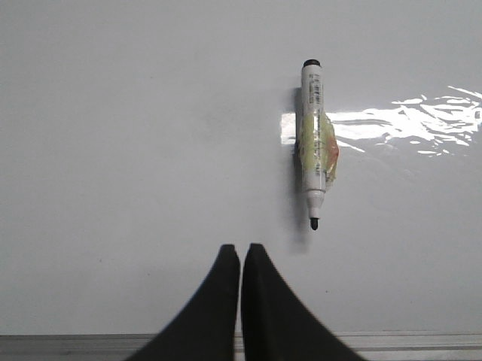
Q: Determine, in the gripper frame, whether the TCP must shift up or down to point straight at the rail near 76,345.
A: Go down.
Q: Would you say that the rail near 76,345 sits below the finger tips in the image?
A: Yes.
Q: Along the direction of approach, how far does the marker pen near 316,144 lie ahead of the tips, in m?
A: Approx. 0.150 metres.
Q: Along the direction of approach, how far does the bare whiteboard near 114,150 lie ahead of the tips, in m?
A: Approx. 0.186 metres.
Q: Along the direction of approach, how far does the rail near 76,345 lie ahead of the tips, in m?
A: Approx. 0.095 metres.
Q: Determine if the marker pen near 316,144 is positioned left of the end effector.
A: No
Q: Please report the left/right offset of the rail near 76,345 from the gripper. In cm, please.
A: Roughly 10.8 centimetres left.
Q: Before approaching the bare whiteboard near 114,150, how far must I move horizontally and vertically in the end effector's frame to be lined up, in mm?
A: Move 99 millimetres left and 21 millimetres down.
